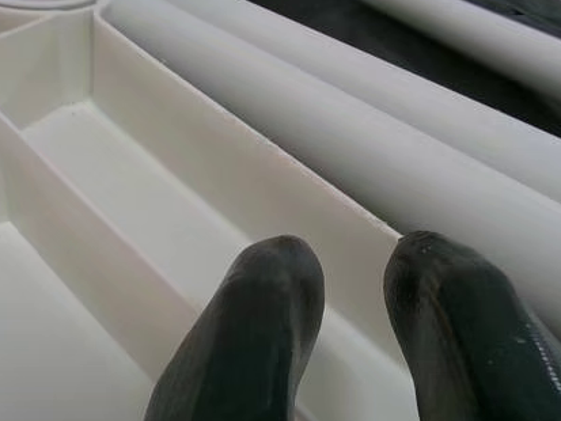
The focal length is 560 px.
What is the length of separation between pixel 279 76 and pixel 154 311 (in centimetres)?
9.5

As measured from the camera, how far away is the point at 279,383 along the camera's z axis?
61 mm

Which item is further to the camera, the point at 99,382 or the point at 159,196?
the point at 159,196

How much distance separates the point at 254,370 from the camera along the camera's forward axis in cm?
6.1

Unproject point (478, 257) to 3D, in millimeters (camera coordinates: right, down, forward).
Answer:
(30, 7, 83)

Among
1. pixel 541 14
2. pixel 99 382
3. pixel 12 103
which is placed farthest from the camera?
pixel 541 14

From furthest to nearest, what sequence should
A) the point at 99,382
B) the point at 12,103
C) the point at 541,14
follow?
the point at 541,14 → the point at 12,103 → the point at 99,382

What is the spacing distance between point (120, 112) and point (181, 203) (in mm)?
43

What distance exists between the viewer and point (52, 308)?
0.14 meters

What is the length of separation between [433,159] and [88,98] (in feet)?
0.41

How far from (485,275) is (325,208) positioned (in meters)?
0.07

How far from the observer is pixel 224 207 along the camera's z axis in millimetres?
174

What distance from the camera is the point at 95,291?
14.1 centimetres

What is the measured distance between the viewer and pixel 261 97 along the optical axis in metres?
0.19

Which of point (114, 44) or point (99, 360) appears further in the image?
point (114, 44)

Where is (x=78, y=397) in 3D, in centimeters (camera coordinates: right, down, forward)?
(-4.5, 4.2, 12.4)

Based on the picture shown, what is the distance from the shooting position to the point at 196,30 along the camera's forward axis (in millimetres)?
207

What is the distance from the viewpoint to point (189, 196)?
18.4 cm

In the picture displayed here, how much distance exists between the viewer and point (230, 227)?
0.17 metres

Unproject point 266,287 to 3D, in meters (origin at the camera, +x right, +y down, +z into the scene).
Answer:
(-0.002, 0.011, 0.076)

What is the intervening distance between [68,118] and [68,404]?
10.9cm

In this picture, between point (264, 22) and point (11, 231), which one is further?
point (264, 22)

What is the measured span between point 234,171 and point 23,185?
58 mm
